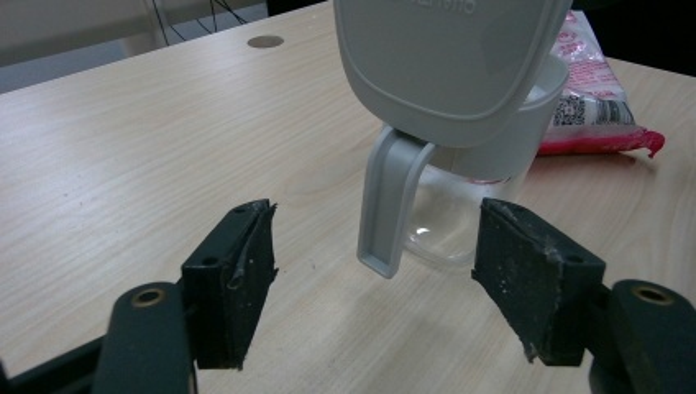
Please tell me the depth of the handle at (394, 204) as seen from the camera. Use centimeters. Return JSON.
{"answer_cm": 14.6}
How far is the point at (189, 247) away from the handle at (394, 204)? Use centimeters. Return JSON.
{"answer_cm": 13.7}
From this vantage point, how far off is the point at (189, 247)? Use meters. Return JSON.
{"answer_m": 0.215}
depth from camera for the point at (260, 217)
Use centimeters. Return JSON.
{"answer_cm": 9.0}
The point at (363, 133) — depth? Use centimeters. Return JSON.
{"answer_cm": 31.0}
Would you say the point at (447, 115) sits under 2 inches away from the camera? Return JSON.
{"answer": false}
